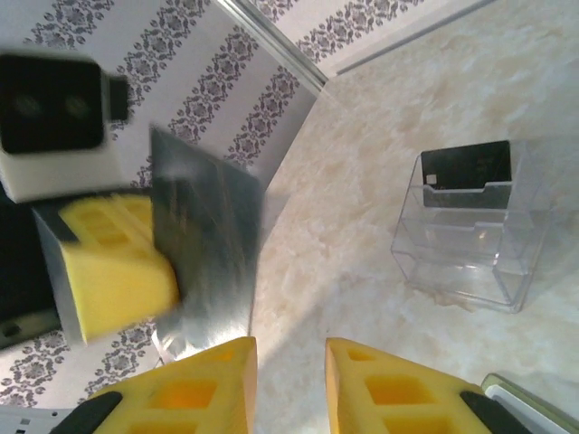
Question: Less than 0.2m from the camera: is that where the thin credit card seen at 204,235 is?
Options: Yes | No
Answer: Yes

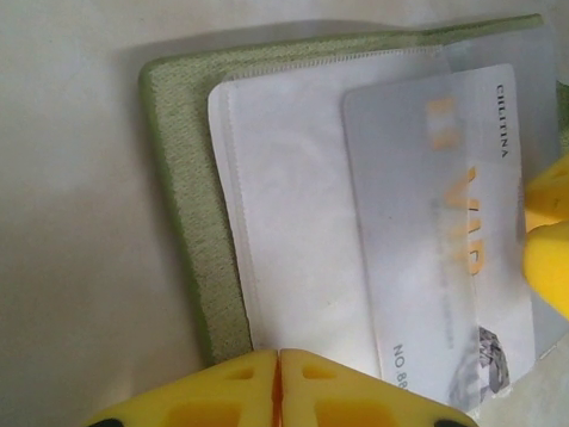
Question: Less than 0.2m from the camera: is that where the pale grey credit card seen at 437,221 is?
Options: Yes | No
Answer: Yes

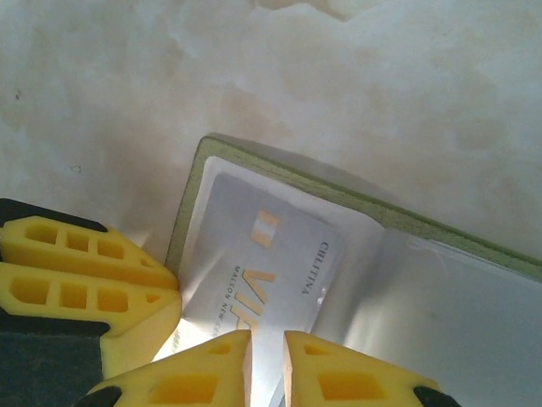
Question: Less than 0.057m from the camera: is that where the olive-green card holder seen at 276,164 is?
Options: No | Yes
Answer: No

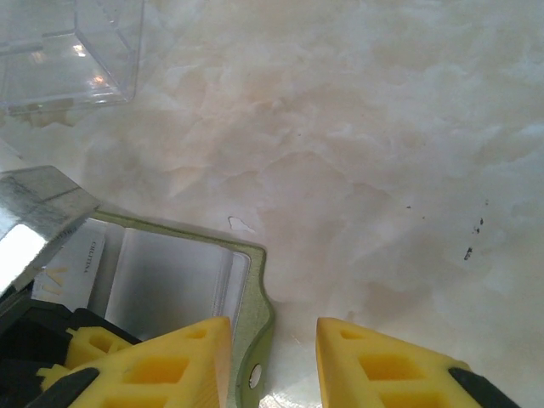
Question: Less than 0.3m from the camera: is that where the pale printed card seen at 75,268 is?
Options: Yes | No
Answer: Yes

